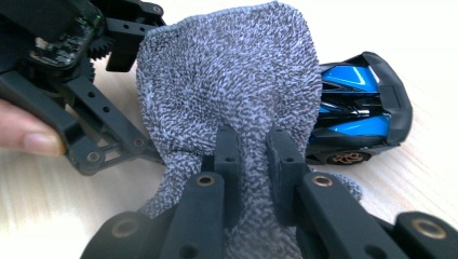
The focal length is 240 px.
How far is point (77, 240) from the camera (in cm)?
14.6
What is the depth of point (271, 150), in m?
0.086
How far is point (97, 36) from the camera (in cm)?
13.6
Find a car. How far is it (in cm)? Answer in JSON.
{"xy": [363, 125], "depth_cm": 13.3}
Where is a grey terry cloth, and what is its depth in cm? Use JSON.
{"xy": [228, 72], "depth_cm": 10.8}
